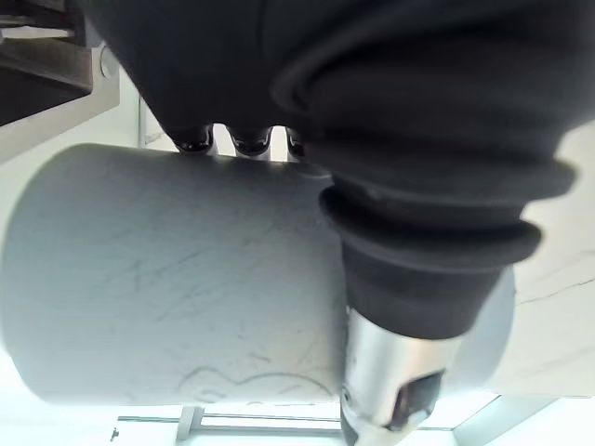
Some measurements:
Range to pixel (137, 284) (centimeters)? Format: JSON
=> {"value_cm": 7.7}
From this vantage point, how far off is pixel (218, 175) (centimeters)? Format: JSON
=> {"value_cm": 9.4}
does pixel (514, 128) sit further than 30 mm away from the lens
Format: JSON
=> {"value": true}
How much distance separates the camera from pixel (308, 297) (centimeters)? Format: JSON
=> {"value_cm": 8.3}
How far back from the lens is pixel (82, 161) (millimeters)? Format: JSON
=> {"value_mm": 92}
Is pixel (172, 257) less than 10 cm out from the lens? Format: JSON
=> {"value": true}
